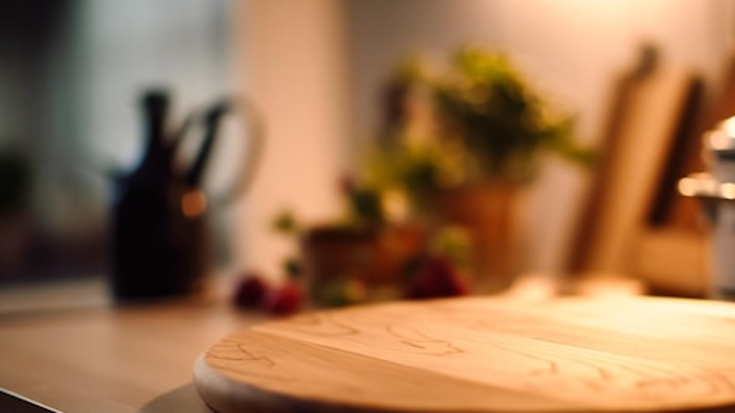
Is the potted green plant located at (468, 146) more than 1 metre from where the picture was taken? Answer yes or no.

yes

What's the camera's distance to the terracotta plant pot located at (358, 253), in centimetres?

208.1 centimetres

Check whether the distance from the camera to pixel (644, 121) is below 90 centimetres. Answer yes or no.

no

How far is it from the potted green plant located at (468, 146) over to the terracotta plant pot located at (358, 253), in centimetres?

28.5 centimetres

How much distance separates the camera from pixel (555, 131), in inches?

89.9 inches

